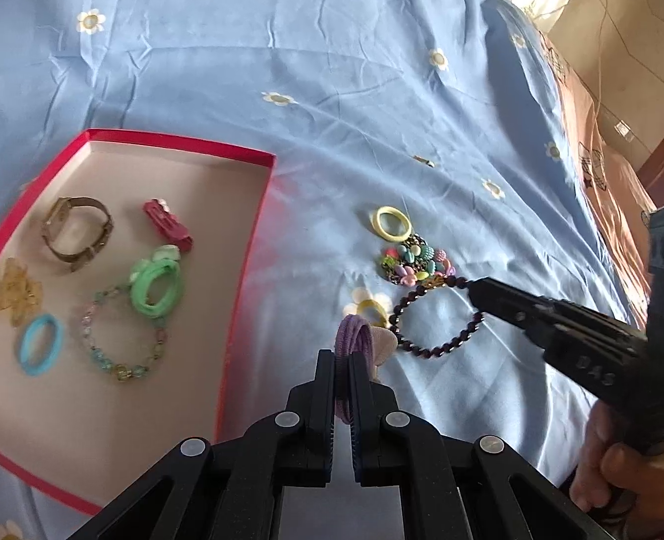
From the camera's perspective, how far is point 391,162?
33.1cm

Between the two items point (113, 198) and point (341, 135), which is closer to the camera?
point (113, 198)

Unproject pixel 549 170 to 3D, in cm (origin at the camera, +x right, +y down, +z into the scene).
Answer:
(45.8, -21.7, 50.5)

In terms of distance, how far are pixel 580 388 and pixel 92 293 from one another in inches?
17.54

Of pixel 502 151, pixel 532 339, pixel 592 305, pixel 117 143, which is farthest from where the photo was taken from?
pixel 502 151

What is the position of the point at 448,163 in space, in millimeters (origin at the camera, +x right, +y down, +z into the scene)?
(167, -157, 403)

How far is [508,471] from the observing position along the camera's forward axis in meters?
0.05

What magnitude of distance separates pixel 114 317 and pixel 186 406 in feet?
0.24

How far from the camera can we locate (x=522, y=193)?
494 millimetres

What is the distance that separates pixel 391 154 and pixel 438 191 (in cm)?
7.0

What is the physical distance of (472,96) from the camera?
0.50 meters

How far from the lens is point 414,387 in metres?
0.19

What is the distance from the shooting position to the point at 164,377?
0.486 ft

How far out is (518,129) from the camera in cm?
51.9

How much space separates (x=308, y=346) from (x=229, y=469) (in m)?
0.13

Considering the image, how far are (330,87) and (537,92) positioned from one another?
504 mm

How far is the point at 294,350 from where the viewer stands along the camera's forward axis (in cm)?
18.3

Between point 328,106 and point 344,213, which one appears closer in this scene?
point 344,213

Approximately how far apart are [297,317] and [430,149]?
33.8cm

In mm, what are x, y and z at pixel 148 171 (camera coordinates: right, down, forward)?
(-170, -92, 235)

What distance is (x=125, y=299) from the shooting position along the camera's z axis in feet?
0.54

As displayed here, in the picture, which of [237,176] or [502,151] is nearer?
[237,176]

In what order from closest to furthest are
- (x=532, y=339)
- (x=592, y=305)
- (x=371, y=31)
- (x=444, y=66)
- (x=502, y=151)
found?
(x=532, y=339), (x=592, y=305), (x=371, y=31), (x=444, y=66), (x=502, y=151)
